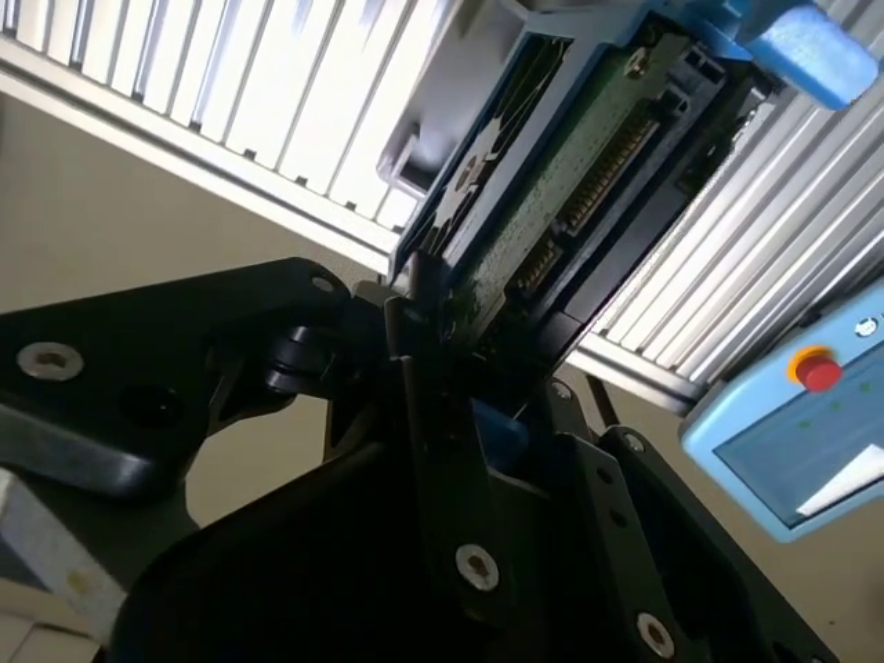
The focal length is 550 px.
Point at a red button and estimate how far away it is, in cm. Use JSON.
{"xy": [818, 372], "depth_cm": 42.6}
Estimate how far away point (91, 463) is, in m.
0.064
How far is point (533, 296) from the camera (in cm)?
11.6
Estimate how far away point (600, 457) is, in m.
0.102
